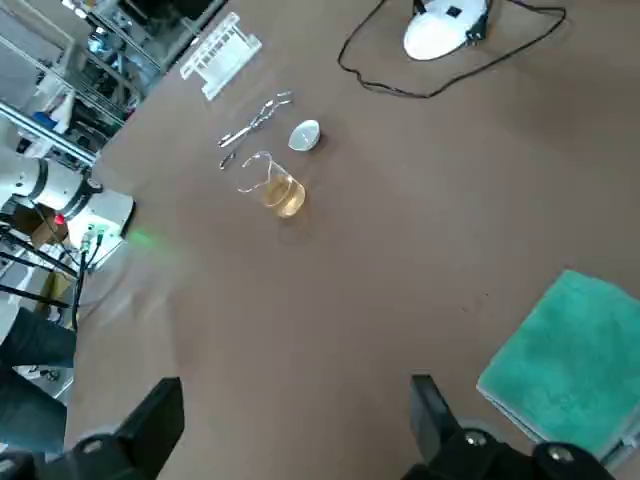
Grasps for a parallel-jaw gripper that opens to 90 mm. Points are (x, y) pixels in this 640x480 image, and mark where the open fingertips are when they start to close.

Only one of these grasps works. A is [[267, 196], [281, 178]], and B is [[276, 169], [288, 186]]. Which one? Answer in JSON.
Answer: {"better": "B", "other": "too_narrow"}

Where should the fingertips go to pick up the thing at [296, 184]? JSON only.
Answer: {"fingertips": [[256, 207], [290, 169]]}

